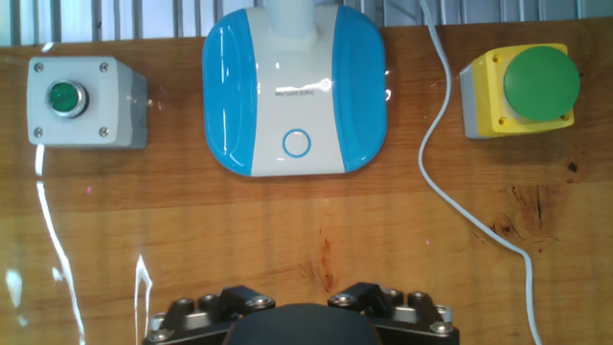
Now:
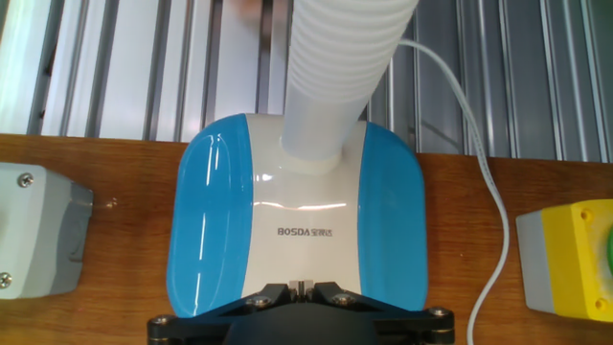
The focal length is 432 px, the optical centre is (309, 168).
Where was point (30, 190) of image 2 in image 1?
[107, 74]
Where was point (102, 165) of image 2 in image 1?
[148, 59]
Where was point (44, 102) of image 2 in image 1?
[99, 15]
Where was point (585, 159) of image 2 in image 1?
[522, 19]
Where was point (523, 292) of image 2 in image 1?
[463, 127]
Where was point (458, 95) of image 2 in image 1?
out of view
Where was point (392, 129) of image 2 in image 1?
[362, 9]
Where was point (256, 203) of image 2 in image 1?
[258, 77]
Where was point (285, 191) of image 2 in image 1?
[279, 64]
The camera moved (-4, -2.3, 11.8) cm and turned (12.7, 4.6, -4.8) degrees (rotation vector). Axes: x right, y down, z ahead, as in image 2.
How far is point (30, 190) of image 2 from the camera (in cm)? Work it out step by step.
Match in image 1: (107, 74)
Lens distortion: small
Without the rotation = (107, 74) rotated by (-12.7, -4.6, 4.8) degrees = (74, 151)
Disparity in x = 74 - 30 = 44 px
Pixels from centre = 74 - 309 = -235 px
Depth = (focal length * move right - pixels from centre * move ahead) / disparity = (432 * (-4) - (-235) * 11.8) / 44 = (-1728 - (-2773)) / 44 = 1045 / 44 = 23.8 cm
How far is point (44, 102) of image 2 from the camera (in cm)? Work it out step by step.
Match in image 1: (99, 15)
Lens distortion: small
Without the rotation = (99, 15) rotated by (-12.7, -4.6, 4.8) degrees = (77, 95)
Disparity in x = 77 - 44 = 33 px
Pixels from centre = 77 - 309 = -232 px
Depth = (focal length * move right - pixels from centre * move ahead) / disparity = (432 * (-4) - (-232) * 11.8) / 33 = (-1728 - (-2737.6)) / 33 = 1009.6 / 33 = 30.6 cm
